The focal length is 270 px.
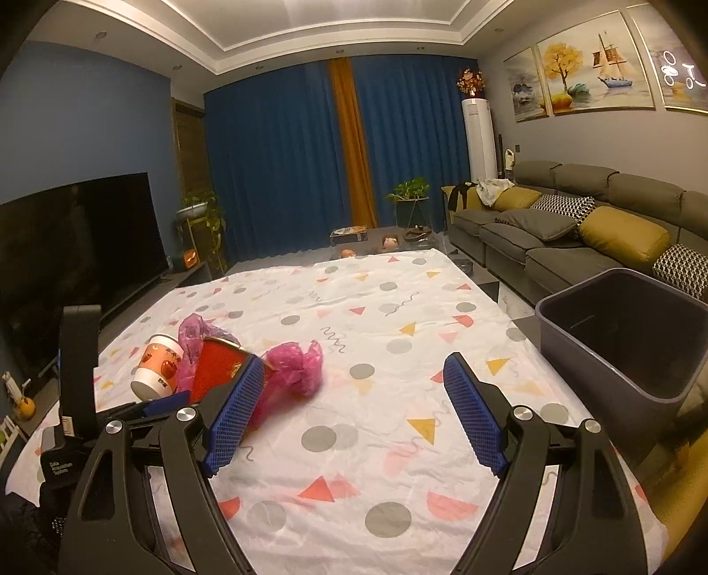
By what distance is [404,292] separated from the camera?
1.531 feet

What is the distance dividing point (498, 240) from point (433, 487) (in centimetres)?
184.8

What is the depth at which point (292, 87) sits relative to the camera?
8.494 ft

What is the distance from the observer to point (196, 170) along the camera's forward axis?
8.506ft

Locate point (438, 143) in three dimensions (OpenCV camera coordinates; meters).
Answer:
(1.049, -1.797, 2.900)

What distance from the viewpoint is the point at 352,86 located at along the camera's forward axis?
2618 millimetres

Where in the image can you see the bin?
(619, 341)

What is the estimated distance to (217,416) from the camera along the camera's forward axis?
7.3cm

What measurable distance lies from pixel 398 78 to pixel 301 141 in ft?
4.768

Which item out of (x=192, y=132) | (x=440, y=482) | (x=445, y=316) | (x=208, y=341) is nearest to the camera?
(x=440, y=482)

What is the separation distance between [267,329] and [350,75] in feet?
11.162

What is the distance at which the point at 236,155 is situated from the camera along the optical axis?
2.864m

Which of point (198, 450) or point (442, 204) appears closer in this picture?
point (198, 450)

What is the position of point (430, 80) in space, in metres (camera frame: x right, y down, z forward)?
(0.964, -2.596, 2.570)

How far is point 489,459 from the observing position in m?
0.066

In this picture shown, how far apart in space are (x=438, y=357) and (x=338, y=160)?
312.1 centimetres

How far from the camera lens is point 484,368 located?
268 millimetres

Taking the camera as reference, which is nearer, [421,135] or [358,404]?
[358,404]
